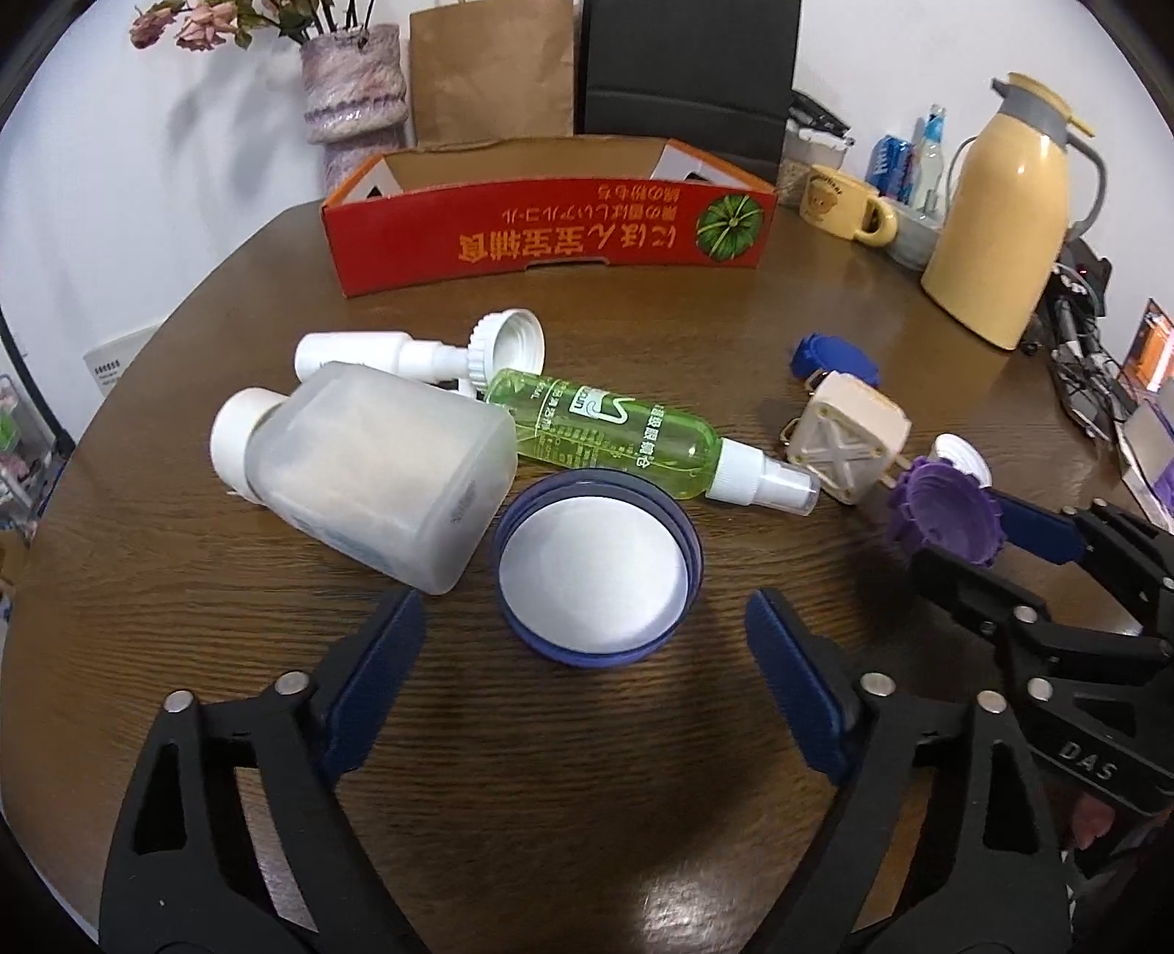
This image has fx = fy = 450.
Given the frosted white bottle near [397, 472] and the green spray bottle near [569, 425], the farther one from the lens is the green spray bottle.
